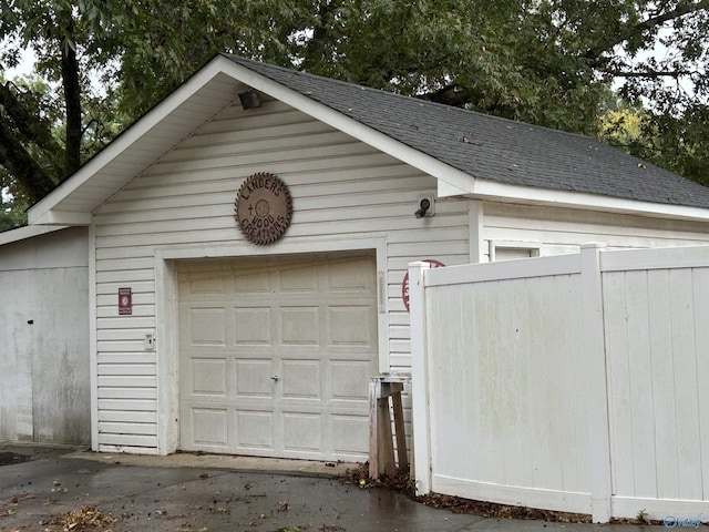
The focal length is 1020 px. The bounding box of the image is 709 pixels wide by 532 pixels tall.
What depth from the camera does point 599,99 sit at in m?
20.8

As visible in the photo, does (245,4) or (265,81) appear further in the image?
(245,4)

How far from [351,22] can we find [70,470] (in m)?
11.5

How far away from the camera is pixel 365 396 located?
34.8 feet

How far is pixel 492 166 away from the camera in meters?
9.67

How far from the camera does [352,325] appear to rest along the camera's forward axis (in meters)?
10.7

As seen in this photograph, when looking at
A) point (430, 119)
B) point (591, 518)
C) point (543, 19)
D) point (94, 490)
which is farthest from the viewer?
point (543, 19)

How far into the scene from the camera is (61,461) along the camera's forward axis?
11.7 m

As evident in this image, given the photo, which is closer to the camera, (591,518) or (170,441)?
(591,518)

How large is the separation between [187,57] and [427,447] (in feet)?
36.4

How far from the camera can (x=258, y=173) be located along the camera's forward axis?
11039mm

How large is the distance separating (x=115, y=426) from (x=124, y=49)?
7.83m

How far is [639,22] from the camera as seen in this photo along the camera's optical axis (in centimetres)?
2195

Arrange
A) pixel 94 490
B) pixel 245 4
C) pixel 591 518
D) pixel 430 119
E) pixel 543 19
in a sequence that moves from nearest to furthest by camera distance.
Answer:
pixel 591 518, pixel 94 490, pixel 430 119, pixel 245 4, pixel 543 19

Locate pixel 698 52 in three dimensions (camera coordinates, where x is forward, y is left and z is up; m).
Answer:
(21.81, -7.36, 4.56)

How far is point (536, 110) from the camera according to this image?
1908 centimetres

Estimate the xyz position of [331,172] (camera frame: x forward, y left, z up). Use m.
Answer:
(10.54, 0.23, 0.97)

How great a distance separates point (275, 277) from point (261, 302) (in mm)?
327

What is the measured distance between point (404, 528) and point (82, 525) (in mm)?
2578

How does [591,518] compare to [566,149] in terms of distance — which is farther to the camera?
[566,149]

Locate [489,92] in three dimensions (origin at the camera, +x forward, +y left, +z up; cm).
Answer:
(1862, -246, 317)

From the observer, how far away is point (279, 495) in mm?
8961

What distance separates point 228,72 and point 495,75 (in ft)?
27.8
